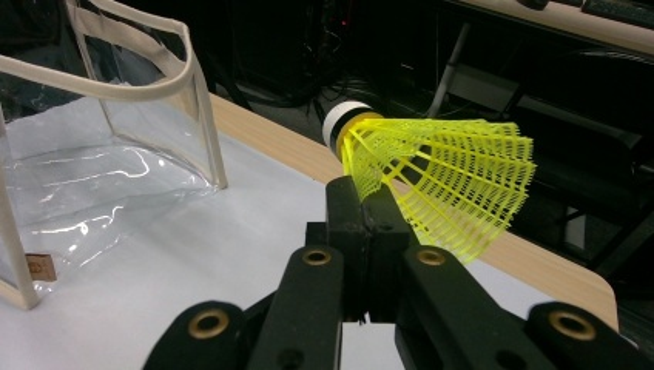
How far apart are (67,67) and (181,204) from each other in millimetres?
226

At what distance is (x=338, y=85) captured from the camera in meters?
1.959

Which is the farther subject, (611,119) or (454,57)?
(454,57)

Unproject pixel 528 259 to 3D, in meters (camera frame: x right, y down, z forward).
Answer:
(0.256, 0.096, 0.424)

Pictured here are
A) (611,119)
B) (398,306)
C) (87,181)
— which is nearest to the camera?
(398,306)

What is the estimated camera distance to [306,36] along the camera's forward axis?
160.5cm

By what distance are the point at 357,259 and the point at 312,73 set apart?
71.43 inches

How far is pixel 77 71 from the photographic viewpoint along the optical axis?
1.407 feet

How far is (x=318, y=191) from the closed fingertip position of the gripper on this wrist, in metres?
0.332

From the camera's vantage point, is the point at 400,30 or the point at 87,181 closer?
the point at 87,181

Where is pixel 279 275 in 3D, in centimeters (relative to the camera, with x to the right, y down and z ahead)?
(-4.9, 9.5, 35.0)

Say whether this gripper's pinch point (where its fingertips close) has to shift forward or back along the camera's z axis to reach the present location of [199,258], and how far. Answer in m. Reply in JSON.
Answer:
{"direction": "forward", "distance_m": 0.241}

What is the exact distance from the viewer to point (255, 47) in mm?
1653

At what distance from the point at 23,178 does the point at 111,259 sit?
17.5cm

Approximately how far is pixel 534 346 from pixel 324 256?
4.0cm

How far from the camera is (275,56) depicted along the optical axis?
65.43 inches

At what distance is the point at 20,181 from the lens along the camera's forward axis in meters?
0.394

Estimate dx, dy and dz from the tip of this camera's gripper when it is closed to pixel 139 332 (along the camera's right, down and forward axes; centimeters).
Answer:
(-17.4, 12.4, 18.1)

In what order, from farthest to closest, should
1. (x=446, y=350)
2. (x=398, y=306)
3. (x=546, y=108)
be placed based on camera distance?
(x=546, y=108)
(x=398, y=306)
(x=446, y=350)

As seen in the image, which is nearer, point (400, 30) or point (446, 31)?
point (446, 31)

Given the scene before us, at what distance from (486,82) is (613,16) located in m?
0.512

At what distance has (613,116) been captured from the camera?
74.4 cm

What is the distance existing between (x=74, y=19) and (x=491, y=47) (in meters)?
1.484

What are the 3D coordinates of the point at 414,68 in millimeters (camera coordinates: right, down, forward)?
(466, -617, 1782)

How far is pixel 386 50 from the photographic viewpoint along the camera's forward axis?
1.805m

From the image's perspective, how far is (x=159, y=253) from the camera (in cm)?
35.2

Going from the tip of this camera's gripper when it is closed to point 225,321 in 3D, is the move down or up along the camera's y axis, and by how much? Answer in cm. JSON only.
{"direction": "down", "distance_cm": 1.7}
